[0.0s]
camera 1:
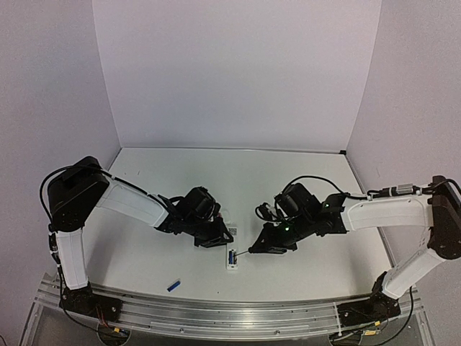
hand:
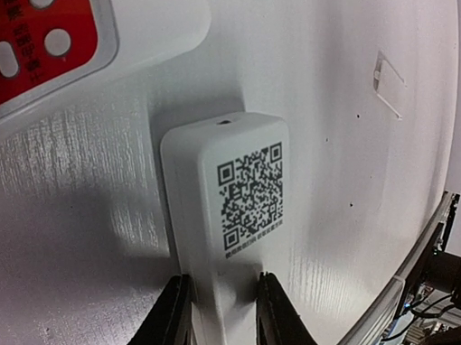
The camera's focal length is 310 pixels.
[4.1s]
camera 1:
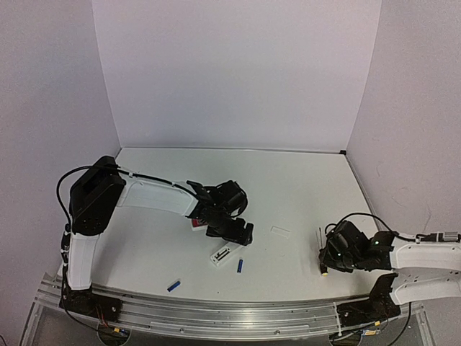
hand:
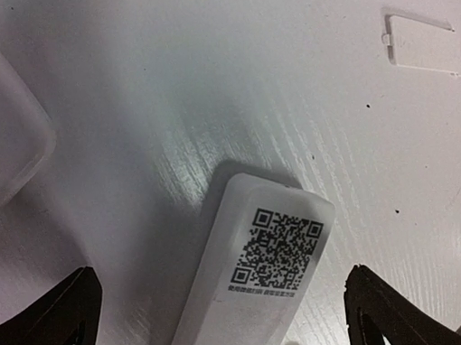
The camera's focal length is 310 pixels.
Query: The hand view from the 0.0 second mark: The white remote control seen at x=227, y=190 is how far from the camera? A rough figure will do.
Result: 0.08 m
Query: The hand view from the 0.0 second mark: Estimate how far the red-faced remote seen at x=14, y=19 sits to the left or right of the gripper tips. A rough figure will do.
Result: 0.04 m left
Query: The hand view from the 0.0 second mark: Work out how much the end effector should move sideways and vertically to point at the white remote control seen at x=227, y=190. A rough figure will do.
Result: 0.00 m right, 0.04 m up
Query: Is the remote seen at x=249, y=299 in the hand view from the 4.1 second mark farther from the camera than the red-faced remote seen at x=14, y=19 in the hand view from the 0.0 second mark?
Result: yes
